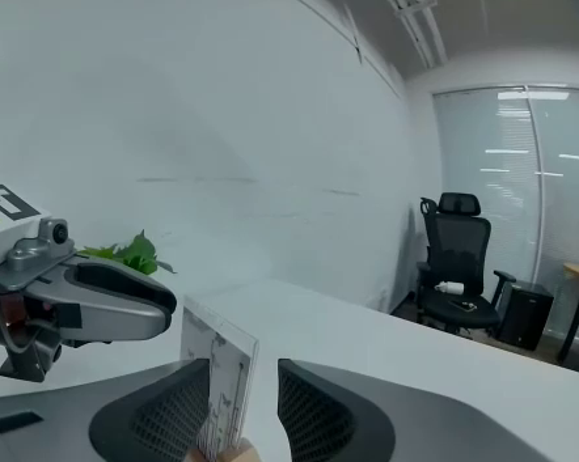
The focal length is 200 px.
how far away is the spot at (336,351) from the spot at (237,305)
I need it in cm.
24.9 centimeters.
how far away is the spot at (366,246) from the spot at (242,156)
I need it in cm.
89.9 centimeters.
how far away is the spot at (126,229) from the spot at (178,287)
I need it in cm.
19.0 centimeters.
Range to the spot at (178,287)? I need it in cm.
42.9 centimeters.
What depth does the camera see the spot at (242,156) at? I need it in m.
0.559 meters.
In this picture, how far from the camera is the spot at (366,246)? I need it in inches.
46.1 inches.
